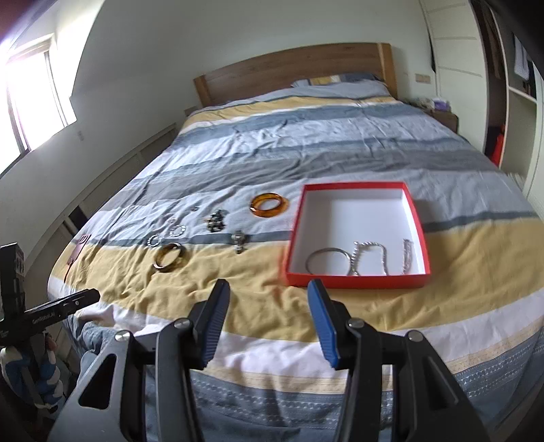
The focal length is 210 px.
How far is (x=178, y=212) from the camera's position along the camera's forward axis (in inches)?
21.16

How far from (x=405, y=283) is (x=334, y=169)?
356 millimetres

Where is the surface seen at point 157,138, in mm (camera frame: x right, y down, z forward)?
(-1159, -943, 1810)

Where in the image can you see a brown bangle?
(169, 257)

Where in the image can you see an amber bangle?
(270, 205)

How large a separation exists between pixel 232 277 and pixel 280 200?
8.17 inches

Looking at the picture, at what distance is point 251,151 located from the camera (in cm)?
75.3

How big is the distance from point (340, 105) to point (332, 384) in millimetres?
1359

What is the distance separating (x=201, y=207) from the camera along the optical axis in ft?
1.713

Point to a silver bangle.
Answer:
(327,260)

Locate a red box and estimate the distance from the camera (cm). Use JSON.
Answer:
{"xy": [355, 282], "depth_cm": 25.2}

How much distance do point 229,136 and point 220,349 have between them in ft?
3.337

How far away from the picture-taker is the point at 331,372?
188mm

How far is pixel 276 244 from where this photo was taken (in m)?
0.365

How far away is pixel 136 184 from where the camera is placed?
0.875 metres

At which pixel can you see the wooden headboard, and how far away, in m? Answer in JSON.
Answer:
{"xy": [292, 73], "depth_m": 1.450}

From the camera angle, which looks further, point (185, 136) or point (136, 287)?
point (185, 136)

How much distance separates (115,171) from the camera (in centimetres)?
135.7

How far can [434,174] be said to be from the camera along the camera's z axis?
38.7cm

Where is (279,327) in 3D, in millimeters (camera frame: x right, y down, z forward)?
(14, 132, 256)

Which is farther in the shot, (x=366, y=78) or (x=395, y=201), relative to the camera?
(x=366, y=78)

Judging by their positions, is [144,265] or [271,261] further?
[144,265]
